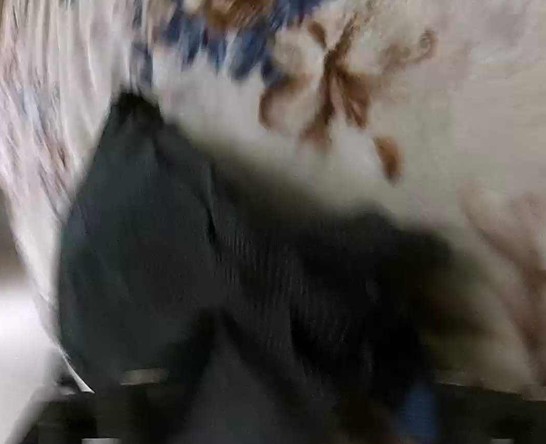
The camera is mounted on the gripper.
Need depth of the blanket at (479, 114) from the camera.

Approx. 8.0 cm

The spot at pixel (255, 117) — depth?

Approx. 13.6 cm

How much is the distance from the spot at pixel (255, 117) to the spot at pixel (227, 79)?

Approx. 2.7 cm

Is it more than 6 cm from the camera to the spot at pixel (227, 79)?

Yes

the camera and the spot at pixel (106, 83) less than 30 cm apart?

Yes

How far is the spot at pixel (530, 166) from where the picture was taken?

Approx. 7.3 cm

